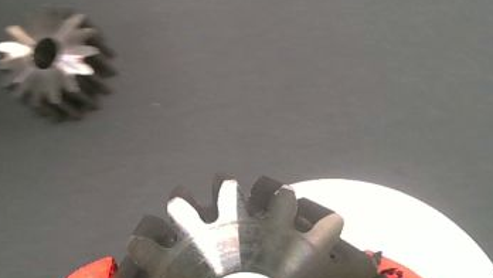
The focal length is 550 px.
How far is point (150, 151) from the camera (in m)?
0.257
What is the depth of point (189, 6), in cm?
26.8
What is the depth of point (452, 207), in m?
0.221
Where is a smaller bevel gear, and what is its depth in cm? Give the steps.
Pixel: (55, 64)
Opposite edges: (35, 16), (79, 116)
Span in the image = √((79 - 35)² + (116 - 16)²) = 109 px
Physical span ≈ 5.1 cm
Depth = focal length × physical span / span in the image = 550 × 5.1 / 109 = 25.7 cm
